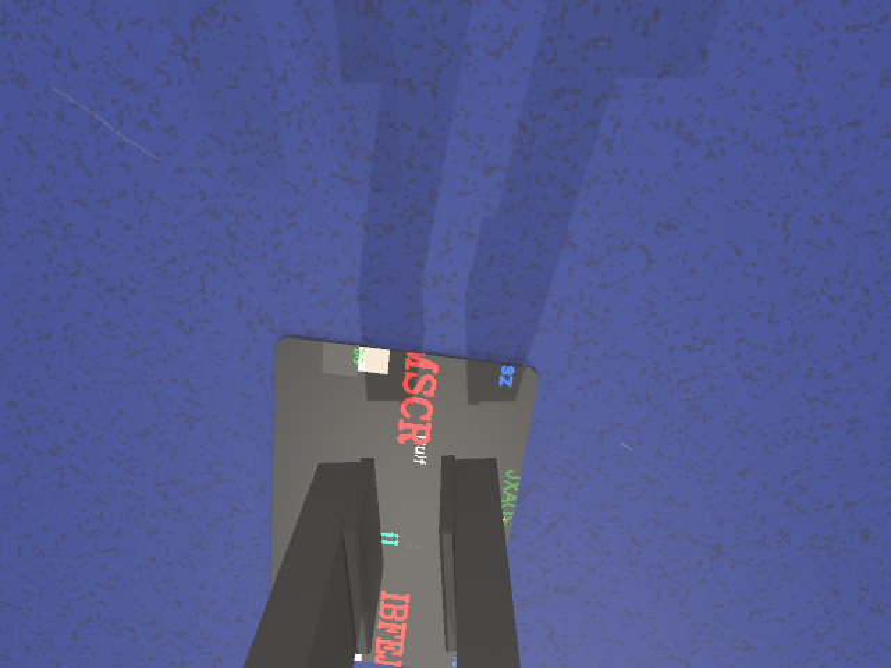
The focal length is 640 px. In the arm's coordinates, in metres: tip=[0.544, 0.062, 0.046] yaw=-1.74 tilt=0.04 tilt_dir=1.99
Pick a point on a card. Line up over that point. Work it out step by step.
Card: at (407, 447)
Spot straight below the gripper: (423, 434)
Offset right in the picture ≈ -0.004 m
Offset up in the picture ≈ -0.003 m
Picture right, in the arm's axes = (cos(yaw), sin(yaw)) = (cos(-1.74), sin(-1.74)) = (-0.168, -0.986)
Picture up, in the arm's axes = (-sin(yaw), cos(yaw)) = (0.986, -0.168)
Move = offset right × picture right + offset up × picture up = -0.004 × (-0.168, -0.986) + (-0.003) × (0.986, -0.168) = (-0.002, 0.004) m
New position = tip + move = (0.544, 0.062) + (-0.002, 0.004) = (0.542, 0.066) m
Distance to move = √((-0.002)² + 0.004²) = 0.004 m
Lined up to begin with (within 0.02 m)? 0.004 < 0.02, so yes
